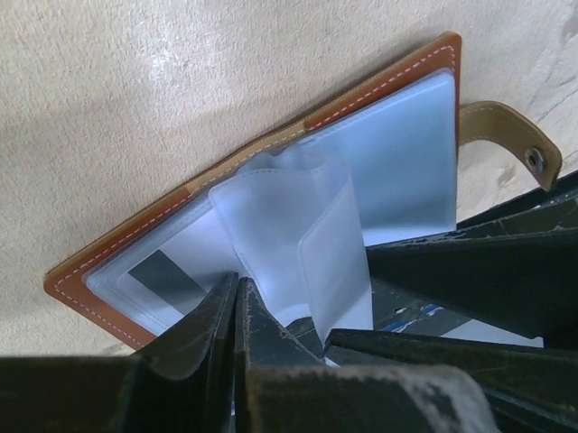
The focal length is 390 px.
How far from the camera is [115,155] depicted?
10.7 centimetres

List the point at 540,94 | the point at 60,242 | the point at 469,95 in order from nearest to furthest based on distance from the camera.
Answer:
the point at 60,242, the point at 469,95, the point at 540,94

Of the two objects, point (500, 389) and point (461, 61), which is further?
point (461, 61)

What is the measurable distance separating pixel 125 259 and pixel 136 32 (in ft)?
0.23

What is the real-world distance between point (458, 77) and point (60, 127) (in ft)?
0.43

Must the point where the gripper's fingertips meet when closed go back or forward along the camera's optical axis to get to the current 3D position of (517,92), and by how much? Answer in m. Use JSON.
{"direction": "forward", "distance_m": 0.035}

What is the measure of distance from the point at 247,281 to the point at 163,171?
0.05 metres

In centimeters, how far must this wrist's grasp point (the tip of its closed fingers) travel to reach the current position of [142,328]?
4.2

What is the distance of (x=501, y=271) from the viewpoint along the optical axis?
132mm

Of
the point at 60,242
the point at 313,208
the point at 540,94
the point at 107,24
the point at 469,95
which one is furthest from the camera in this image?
the point at 540,94

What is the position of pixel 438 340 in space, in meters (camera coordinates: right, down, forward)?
(0.043, 0.036, 0.114)

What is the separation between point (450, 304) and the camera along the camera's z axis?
0.500ft

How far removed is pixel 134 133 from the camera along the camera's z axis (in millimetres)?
106

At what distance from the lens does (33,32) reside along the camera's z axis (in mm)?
81

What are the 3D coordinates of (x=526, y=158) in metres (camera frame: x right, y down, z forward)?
(0.094, -0.023, 0.160)

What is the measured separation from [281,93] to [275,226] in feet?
0.15

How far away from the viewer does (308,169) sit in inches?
5.19

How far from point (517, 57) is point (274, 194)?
120 millimetres

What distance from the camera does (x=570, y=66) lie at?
0.19 metres

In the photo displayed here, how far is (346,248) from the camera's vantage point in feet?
0.45

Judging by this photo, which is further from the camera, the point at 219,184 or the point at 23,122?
the point at 219,184

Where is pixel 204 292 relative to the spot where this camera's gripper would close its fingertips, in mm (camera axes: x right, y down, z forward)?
(-13, 3, -2)

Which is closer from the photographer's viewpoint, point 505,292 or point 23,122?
point 23,122

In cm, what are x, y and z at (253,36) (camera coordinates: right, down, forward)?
(-1.0, -5.0, 10.7)

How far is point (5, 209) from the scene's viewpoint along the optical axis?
0.10 m

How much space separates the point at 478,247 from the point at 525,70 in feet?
0.31

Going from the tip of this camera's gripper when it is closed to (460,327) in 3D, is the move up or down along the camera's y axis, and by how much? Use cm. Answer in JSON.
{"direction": "down", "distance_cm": 6.3}
